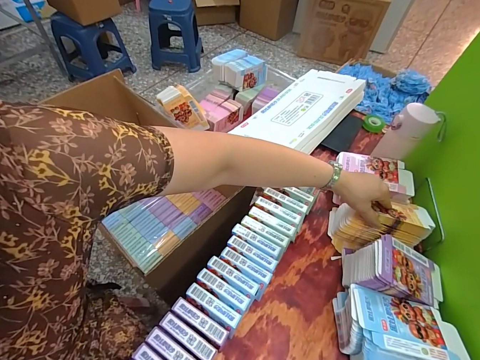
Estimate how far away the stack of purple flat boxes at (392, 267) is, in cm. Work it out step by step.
Edge pixels: (341, 255), (440, 278)
Actual size: about 17.9 cm
Size in the image = sqrt((440 - 341)^2 + (278 - 255)^2) = 102 px
Focal length: about 250 px
Distance from the camera = focal length * actual size / size in the image = 250 * 17.9 / 102 = 43.9 cm
